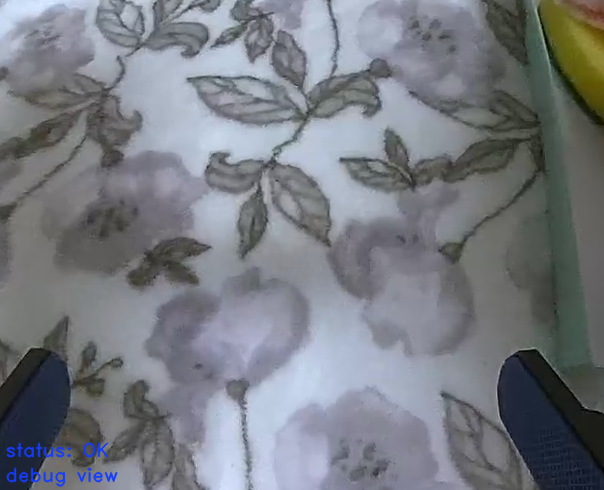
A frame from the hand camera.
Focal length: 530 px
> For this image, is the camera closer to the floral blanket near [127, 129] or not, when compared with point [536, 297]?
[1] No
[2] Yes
1
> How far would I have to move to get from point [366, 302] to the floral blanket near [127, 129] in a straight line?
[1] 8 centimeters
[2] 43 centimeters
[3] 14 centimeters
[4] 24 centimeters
3
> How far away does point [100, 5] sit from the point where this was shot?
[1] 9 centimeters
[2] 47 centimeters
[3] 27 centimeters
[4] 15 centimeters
3
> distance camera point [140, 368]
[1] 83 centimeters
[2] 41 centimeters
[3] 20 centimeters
3
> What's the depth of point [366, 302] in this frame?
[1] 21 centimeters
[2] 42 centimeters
1
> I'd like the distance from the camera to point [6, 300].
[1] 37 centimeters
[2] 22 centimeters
2
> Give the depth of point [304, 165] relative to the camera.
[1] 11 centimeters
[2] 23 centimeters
2
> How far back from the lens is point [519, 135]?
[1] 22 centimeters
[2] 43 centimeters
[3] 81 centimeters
1
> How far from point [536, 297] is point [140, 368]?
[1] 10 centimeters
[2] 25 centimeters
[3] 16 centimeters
3
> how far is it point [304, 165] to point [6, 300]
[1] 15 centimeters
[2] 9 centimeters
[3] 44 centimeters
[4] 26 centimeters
1
